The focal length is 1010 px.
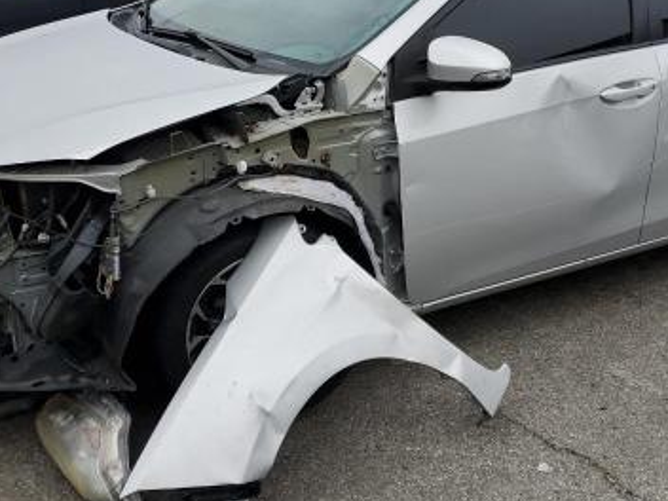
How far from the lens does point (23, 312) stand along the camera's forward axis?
288 cm

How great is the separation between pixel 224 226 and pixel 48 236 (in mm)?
543

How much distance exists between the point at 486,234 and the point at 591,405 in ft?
2.25

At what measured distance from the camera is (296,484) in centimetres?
305

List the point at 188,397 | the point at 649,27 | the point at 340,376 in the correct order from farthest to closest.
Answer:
1. the point at 649,27
2. the point at 340,376
3. the point at 188,397

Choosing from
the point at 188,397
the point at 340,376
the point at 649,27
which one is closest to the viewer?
the point at 188,397

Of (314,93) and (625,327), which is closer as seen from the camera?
(314,93)

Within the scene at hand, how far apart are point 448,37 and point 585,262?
1169mm

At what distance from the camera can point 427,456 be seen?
320 centimetres

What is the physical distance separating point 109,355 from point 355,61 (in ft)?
3.91

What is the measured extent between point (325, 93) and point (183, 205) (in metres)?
0.61

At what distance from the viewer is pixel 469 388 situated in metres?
3.18

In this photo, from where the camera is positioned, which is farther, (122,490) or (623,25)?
(623,25)

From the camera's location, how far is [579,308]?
422 centimetres

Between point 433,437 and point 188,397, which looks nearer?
point 188,397

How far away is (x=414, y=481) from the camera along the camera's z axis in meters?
3.08

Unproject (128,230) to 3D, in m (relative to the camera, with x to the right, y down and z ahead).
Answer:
(-0.59, -0.06, 2.93)

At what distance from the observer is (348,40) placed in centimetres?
336

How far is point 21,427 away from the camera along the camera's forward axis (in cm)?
330

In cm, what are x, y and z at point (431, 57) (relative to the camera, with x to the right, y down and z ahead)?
(31, -61, 318)

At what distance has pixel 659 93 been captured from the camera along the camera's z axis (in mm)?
3803

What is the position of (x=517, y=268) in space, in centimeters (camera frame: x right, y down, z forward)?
(67, 6, 370)

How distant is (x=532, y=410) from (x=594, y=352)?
21.0 inches
